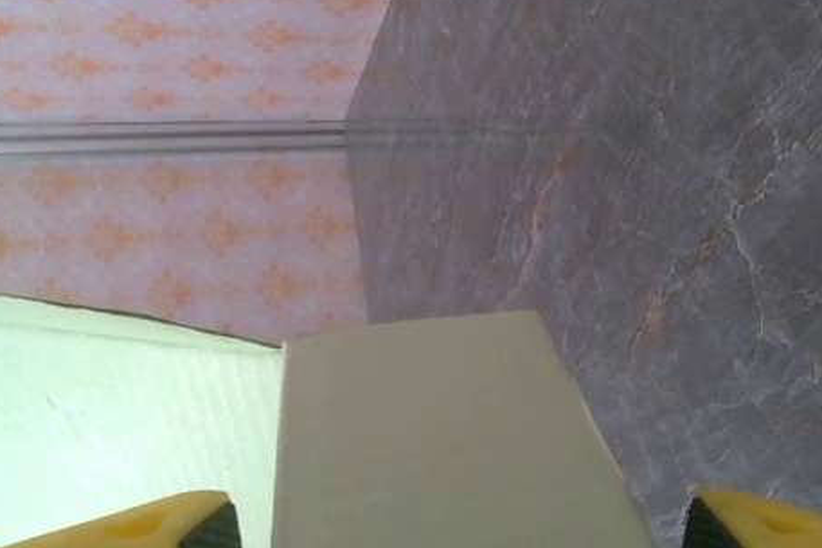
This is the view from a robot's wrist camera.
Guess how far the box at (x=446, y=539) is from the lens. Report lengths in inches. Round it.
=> That's 3 inches.
